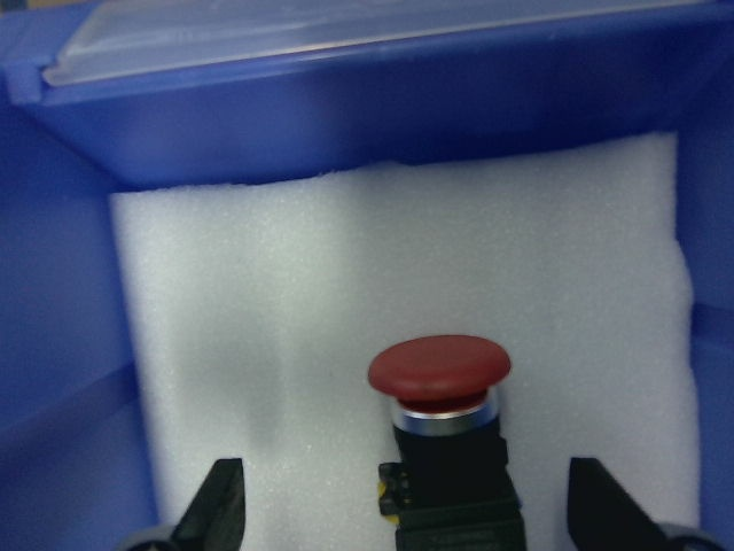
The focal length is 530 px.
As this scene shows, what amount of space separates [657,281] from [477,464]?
78 mm

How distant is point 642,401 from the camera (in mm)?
164

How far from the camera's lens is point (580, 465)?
0.456ft

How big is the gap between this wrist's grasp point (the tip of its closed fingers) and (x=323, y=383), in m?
0.037

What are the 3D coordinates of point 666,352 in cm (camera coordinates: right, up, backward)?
(9.0, -2.3, -16.2)

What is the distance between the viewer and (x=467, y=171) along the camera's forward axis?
0.519 feet

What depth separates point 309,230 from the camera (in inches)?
6.34

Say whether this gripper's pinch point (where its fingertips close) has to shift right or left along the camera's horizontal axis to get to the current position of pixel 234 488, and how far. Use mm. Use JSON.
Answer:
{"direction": "left", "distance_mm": 47}

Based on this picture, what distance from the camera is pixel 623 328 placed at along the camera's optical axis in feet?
0.530

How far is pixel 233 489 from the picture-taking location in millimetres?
133

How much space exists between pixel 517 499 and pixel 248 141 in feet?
0.394

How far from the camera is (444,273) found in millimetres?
161

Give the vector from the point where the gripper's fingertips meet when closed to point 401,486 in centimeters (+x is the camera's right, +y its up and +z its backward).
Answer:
(-0.4, 0.0, 1.3)

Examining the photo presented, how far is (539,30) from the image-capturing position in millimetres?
121

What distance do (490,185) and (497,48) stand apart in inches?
1.72

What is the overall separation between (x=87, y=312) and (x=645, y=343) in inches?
6.40

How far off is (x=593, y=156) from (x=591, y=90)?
0.023 meters

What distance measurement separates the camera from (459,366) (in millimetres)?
134

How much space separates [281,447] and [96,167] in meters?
0.100

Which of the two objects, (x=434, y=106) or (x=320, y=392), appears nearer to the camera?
(x=434, y=106)

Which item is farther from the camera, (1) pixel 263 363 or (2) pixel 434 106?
(1) pixel 263 363

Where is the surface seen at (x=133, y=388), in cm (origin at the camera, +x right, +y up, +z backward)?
(-7.3, -3.4, -16.5)

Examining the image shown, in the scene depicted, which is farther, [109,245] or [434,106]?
[109,245]

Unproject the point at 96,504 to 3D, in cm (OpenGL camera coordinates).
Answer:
(-7.3, -6.1, -14.2)
